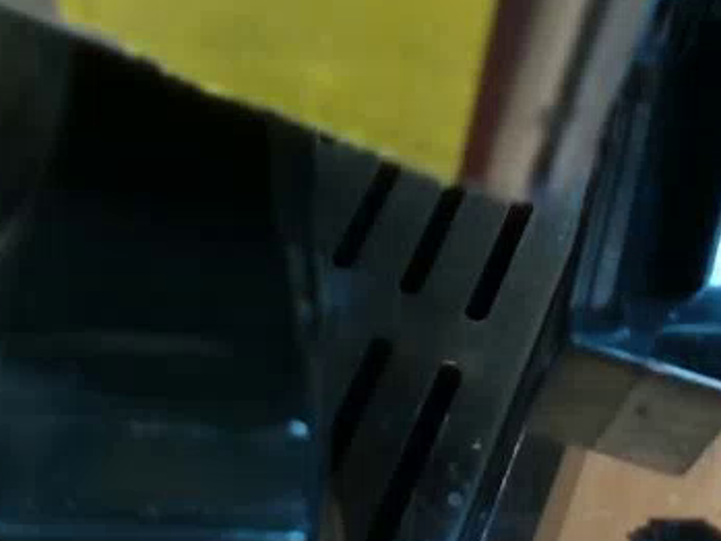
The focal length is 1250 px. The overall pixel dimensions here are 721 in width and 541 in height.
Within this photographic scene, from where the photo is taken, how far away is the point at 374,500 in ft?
0.789

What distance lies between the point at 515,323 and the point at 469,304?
0.011m

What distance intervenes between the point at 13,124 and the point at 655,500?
0.176 meters

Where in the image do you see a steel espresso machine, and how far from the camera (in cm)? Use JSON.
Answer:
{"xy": [505, 511], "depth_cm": 24.5}

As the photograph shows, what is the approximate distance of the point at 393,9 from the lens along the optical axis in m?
0.061

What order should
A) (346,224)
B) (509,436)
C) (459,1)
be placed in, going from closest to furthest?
(459,1) → (509,436) → (346,224)

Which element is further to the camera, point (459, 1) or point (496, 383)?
point (496, 383)

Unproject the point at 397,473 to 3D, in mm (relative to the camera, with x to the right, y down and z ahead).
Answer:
(7, 40, 245)

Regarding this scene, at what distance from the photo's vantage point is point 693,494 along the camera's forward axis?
1.022ft

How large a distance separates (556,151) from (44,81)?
0.677 ft

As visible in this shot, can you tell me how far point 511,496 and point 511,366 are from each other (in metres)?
0.029

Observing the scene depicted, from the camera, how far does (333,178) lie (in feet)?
0.931

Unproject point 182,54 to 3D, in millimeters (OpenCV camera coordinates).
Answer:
(-10, -12, 68)

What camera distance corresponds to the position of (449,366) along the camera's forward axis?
0.855ft

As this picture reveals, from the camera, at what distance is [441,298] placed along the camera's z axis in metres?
0.269

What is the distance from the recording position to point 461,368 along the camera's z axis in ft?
0.853

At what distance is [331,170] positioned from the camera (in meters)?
0.285

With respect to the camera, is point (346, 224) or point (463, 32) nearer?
point (463, 32)

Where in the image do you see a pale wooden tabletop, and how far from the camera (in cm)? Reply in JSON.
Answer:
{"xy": [713, 490], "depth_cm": 31.3}
